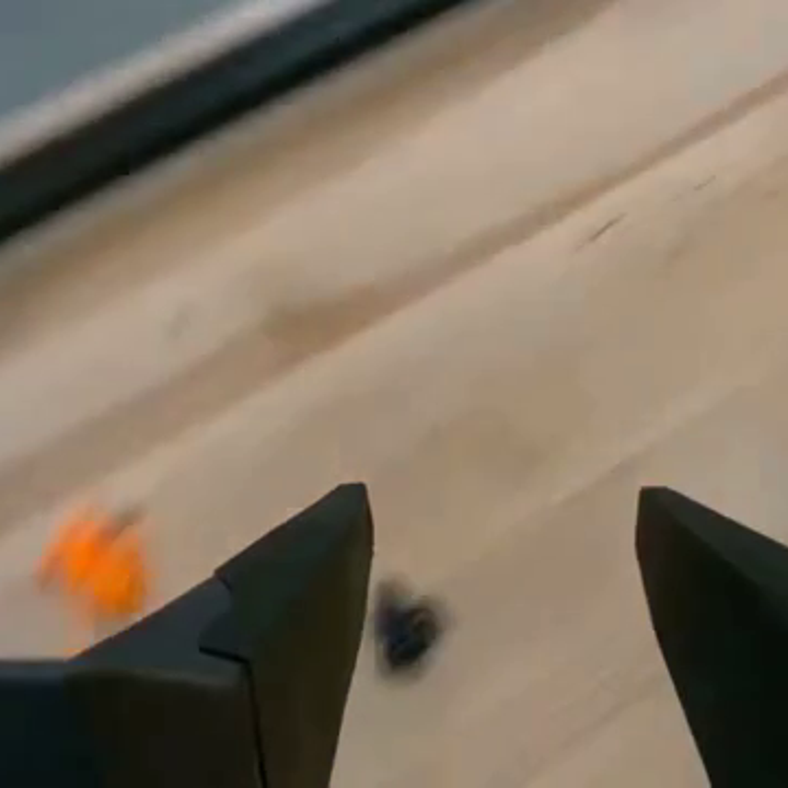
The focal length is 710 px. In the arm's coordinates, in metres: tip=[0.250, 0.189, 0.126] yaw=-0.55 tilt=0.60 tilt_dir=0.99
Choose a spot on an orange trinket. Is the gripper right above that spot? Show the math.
Orange trinket: pixel (95, 557)
Where the gripper would land: (473, 554)
Offset right in the image ≈ -0.126 m
Offset up in the image ≈ -0.001 m
Image right, in the arm's axes = (cos(yaw), sin(yaw)) = (cos(-0.55), sin(-0.55)) = (0.853, -0.523)
Image up, in the arm's axes = (-sin(yaw), cos(yaw)) = (0.523, 0.853)
Move = offset right × image right + offset up × image up = -0.126 × (0.853, -0.523) + (-0.001) × (0.523, 0.853) = (-0.108, 0.065) m
New position = tip + move = (0.250, 0.189) + (-0.108, 0.065) = (0.142, 0.254) m
Distance to move = √((-0.108)² + 0.065²) = 0.126 m
Lined up (within 0.02 m)? 0.126 ≥ 0.02, so no
